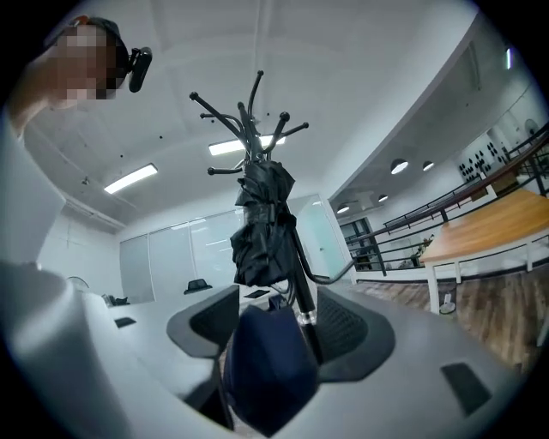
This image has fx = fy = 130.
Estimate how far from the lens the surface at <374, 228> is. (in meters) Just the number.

5.43

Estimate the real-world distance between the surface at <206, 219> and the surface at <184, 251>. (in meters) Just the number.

0.90

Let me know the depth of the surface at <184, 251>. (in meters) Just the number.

2.51

